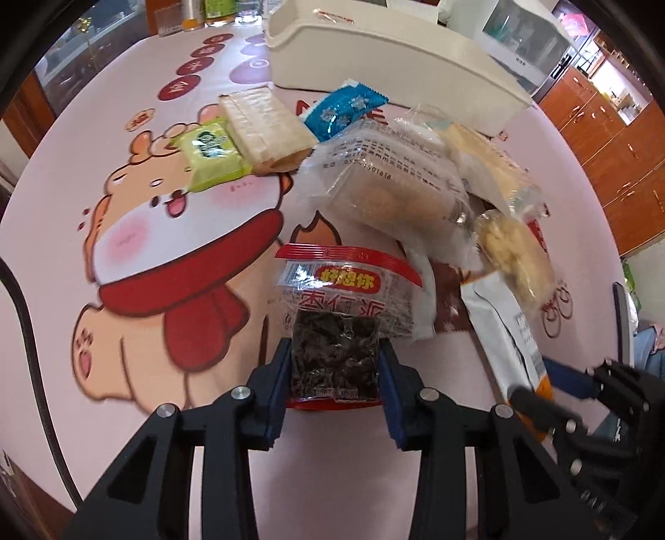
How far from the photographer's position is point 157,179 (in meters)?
0.158

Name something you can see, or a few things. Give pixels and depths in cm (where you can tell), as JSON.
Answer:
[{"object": "green packet", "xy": [210, 154], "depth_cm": 15.2}, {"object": "red-edged dark-fruit packet", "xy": [339, 324], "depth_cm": 11.0}, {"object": "white bin", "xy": [387, 62]}, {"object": "blue packet", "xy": [343, 110], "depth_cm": 17.4}, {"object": "beige wafer pack", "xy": [266, 125], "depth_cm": 17.2}, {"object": "clear-wrapped cake", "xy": [389, 187]}]

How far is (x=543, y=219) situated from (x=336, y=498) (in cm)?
34.9

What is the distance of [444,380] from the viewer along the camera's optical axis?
0.488ft

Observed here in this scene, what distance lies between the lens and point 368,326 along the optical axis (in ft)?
0.361

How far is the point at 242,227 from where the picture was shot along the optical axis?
6.20 inches

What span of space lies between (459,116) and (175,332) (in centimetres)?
34.9

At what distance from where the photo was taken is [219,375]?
12.8 cm

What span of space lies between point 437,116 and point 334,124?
0.090m

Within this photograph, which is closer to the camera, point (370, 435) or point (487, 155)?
point (370, 435)

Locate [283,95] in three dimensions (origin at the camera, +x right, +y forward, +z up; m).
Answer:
(-0.048, 0.208, 0.190)

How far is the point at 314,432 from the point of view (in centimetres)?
12.7

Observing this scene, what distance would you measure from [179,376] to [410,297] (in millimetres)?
138

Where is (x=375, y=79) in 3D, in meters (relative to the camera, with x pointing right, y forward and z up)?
(0.045, 0.196, 0.204)

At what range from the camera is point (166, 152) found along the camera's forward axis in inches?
6.57

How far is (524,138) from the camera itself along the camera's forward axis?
29.4 centimetres

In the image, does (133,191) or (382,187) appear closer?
(382,187)

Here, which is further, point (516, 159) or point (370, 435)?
point (516, 159)
